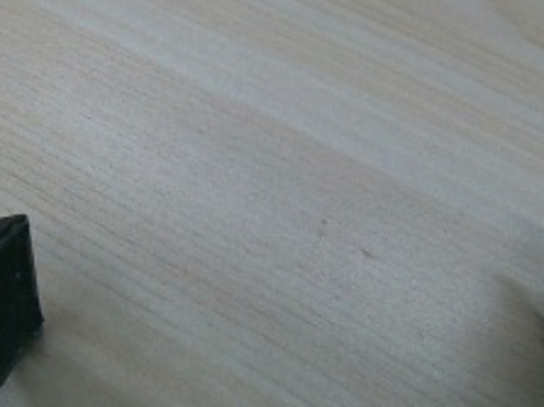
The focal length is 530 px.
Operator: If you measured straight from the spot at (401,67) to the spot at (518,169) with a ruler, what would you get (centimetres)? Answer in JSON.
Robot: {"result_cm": 4.1}
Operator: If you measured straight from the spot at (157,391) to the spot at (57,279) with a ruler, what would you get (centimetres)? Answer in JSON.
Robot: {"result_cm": 3.5}
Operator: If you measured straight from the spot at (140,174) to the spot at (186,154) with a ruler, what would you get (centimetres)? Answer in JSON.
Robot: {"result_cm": 1.3}
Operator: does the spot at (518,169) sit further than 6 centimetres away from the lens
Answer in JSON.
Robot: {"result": true}
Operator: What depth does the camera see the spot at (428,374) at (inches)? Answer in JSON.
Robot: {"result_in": 4.5}
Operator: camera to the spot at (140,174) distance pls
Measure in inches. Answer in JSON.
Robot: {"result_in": 5.2}
